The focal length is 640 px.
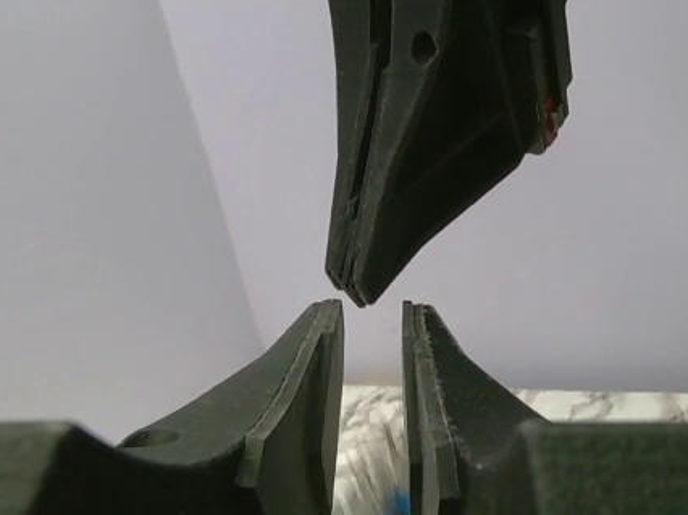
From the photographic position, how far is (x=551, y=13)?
18.7 cm

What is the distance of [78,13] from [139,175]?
0.724 ft

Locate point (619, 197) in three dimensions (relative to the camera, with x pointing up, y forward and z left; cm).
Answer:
(6.6, 67.9, -30.7)

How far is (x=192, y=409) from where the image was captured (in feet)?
0.297

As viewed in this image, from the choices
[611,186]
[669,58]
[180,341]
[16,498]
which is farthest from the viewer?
[180,341]

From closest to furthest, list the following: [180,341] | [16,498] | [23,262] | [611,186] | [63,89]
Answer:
[16,498] < [611,186] < [23,262] < [63,89] < [180,341]

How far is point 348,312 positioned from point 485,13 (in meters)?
0.781

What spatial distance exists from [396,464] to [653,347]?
0.325m

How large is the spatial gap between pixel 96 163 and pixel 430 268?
459 mm

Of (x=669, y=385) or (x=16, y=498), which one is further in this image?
(x=669, y=385)

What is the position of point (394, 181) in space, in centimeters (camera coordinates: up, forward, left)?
(2.3, 19.5, -1.6)

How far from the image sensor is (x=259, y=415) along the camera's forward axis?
0.282ft

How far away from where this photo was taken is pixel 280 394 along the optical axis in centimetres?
9.4

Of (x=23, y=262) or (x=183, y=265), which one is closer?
(x=23, y=262)

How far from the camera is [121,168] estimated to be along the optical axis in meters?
0.882

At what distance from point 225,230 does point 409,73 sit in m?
0.863

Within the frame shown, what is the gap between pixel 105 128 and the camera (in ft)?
2.839

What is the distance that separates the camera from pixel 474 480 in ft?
0.141

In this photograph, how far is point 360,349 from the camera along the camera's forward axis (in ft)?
3.129

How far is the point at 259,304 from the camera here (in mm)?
1041

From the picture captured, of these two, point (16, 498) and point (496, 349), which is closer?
point (16, 498)

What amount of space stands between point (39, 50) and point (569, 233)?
0.679 metres

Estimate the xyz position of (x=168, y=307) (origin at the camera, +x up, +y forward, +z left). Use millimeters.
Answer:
(-71, 928, 247)
